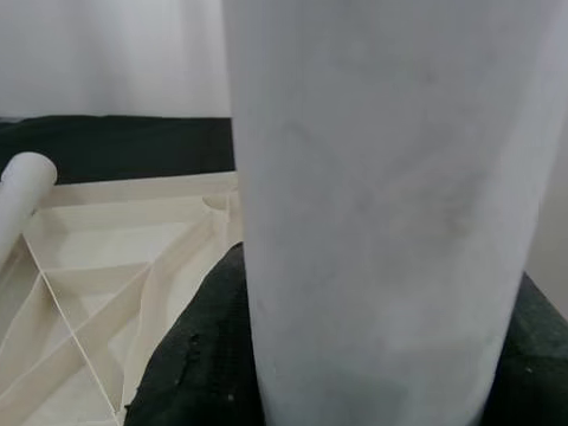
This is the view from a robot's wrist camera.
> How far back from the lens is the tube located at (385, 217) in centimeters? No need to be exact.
6 cm
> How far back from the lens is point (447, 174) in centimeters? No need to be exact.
6 cm
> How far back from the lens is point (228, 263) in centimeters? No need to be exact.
8 cm
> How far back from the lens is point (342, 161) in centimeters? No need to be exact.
6 cm
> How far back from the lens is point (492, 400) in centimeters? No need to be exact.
6 cm
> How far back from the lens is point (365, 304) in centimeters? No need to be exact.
5 cm
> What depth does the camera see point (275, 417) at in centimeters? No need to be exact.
6 cm
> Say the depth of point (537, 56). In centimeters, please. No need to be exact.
5 cm
